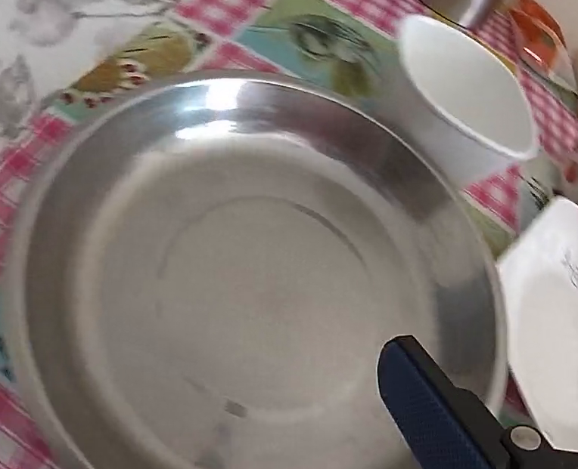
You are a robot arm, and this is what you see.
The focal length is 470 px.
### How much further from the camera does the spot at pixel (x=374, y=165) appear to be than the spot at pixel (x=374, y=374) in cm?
4.4 cm.

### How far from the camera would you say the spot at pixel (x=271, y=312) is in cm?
21.6 cm.

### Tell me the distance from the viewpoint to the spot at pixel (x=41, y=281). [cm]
16.0 cm.

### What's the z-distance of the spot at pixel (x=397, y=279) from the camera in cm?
25.1 cm.

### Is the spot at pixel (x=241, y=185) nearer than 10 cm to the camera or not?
No.

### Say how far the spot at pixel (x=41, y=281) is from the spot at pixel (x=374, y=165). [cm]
18.7 cm.

